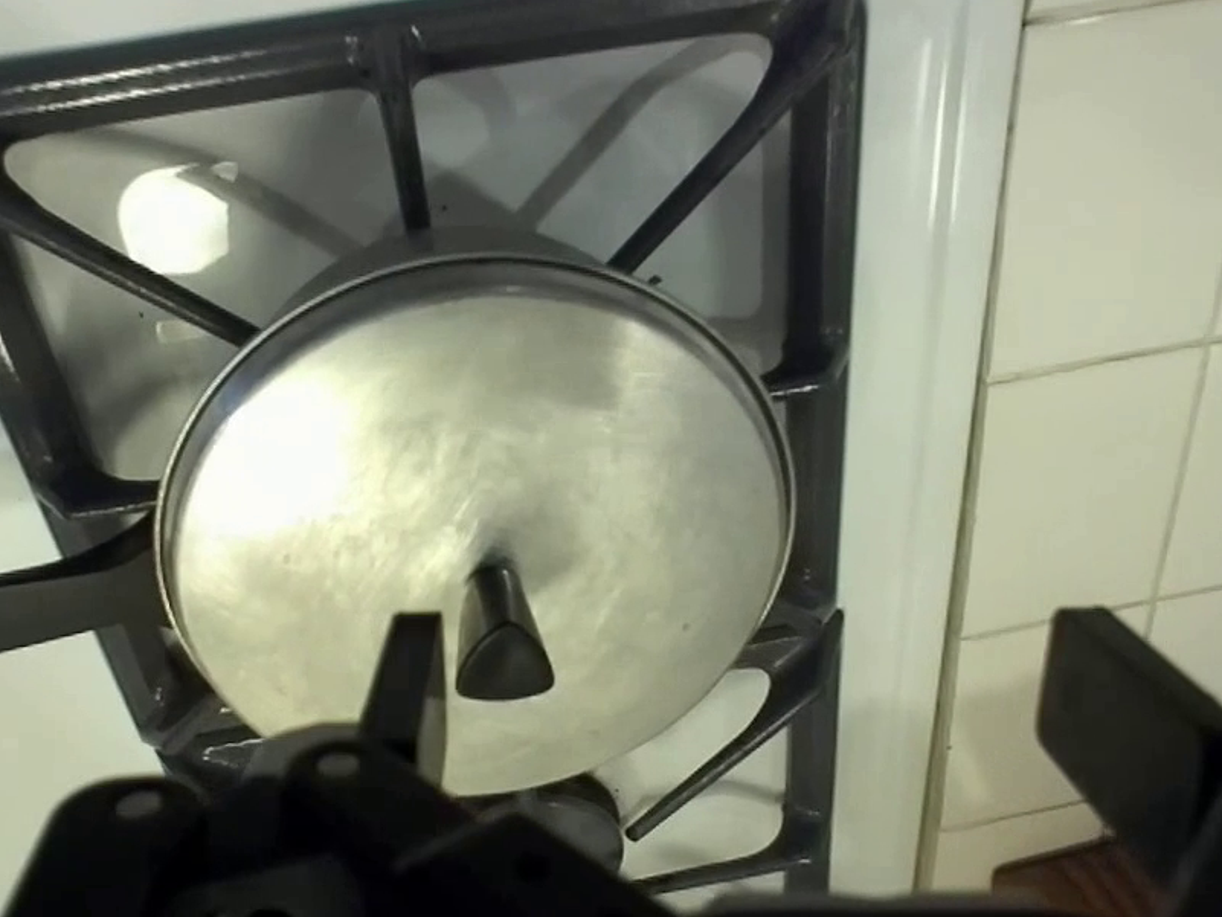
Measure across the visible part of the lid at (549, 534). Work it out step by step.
Real size ≈ 15.5 cm
Opposite edges: (184, 424), (771, 602)
Size in pixels = √((771 - 184)² + (602 - 424)²) = 613 px
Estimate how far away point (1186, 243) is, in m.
0.36
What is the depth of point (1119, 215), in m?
0.35
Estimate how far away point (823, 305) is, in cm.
35.5
